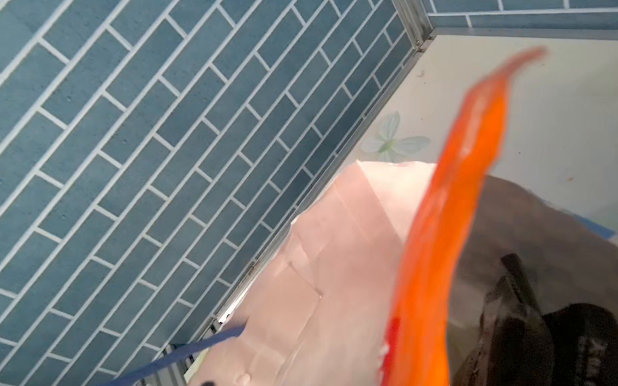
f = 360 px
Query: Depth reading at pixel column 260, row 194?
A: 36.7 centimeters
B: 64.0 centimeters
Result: B
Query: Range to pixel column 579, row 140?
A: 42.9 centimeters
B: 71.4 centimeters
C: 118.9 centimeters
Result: A
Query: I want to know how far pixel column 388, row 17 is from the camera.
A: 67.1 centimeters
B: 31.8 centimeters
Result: A
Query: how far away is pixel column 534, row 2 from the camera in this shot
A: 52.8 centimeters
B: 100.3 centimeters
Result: A
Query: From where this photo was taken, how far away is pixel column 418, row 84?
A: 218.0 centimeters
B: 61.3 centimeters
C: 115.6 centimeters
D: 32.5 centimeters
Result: B
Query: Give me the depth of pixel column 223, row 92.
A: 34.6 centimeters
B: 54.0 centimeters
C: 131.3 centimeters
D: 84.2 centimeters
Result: B
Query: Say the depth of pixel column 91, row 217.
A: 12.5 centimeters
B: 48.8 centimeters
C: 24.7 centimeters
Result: B
